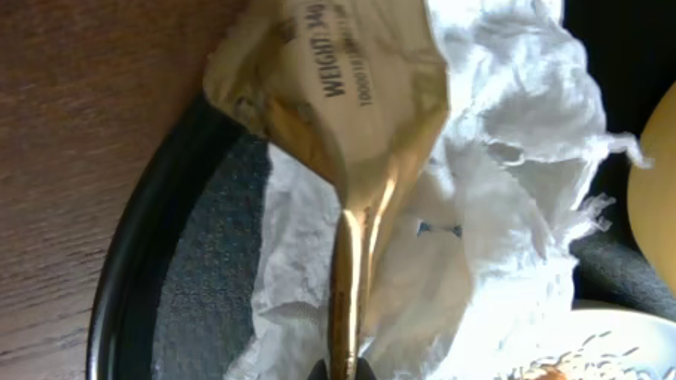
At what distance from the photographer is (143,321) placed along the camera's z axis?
0.163 meters

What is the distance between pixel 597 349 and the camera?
0.604 feet

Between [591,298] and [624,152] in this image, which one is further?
[591,298]

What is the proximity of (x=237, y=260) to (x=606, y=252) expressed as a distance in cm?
13.5

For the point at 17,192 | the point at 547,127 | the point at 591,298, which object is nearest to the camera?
the point at 547,127

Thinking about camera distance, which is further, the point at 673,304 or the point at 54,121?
the point at 673,304

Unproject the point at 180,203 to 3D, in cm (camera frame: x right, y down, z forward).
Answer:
(-5.0, 0.4, 15.4)

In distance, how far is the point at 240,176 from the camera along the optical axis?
15.5 cm

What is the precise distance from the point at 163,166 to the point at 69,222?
4.7 centimetres

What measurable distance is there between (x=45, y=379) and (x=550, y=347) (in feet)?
0.627

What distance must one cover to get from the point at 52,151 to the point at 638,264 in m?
0.208

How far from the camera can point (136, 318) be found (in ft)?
0.520

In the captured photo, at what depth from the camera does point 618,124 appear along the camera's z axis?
0.159 meters

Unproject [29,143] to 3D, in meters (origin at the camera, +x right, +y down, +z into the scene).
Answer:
(-0.095, -0.014, 0.150)

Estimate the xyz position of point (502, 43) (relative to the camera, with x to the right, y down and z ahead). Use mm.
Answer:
(44, -39, 129)

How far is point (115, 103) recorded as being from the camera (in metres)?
0.148

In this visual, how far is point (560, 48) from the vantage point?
131 mm

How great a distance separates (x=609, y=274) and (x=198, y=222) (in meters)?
0.152

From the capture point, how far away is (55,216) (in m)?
0.158

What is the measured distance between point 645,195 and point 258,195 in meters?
0.122

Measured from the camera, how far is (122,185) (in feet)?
0.512

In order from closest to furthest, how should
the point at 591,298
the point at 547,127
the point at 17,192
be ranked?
the point at 547,127 < the point at 17,192 < the point at 591,298

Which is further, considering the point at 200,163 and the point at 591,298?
the point at 591,298
